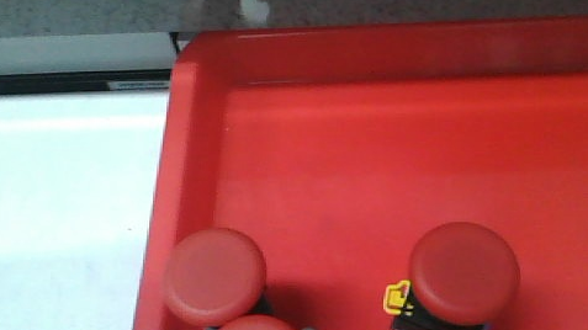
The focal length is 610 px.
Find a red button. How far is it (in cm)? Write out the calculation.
Pixel: (464, 266)
Opposite edges: (421, 237), (503, 306)
Span in pixels = sqrt((503 - 421)**2 + (306 - 237)**2) = 107 px
Real span ~ 3.7 cm
Distance = focal length * real span / span in pixels = 610 * 3.7 / 107 = 21.1 cm
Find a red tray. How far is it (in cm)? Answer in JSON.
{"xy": [327, 143], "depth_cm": 33.3}
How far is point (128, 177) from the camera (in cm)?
33.7
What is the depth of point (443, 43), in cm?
32.5
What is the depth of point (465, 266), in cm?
21.6
